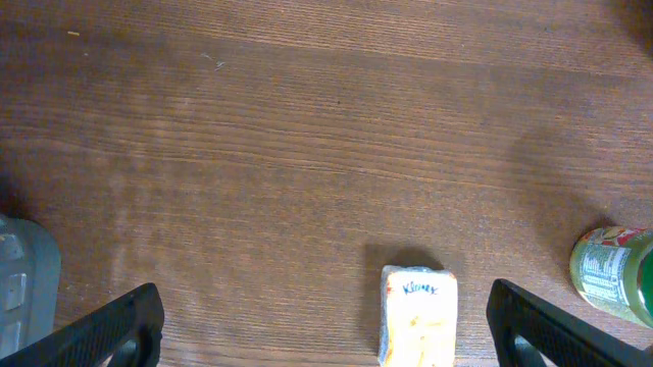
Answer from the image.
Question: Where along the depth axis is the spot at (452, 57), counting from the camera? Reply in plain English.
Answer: Somewhere near 0.281 m.

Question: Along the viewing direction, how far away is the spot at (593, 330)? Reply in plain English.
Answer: About 0.069 m.

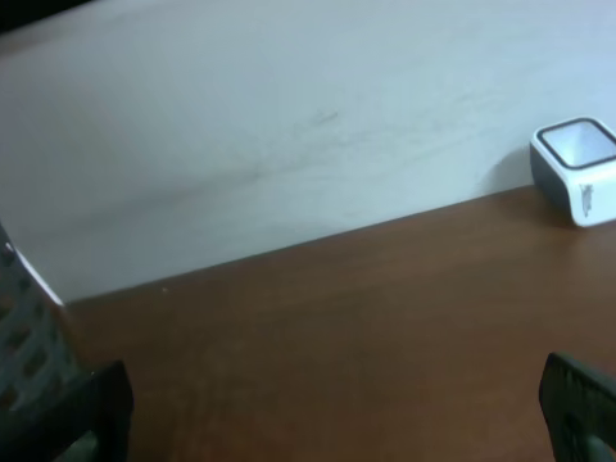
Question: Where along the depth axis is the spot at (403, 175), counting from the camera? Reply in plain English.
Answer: Somewhere near 0.584 m.

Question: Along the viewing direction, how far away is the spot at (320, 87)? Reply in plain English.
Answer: About 0.542 m.

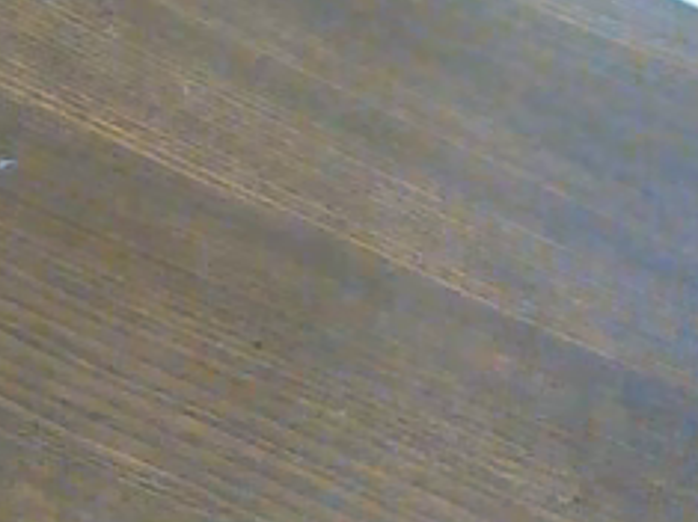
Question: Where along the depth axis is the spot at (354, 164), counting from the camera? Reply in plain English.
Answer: Somewhere near 0.353 m.

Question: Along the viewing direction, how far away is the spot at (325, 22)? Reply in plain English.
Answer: About 0.365 m.

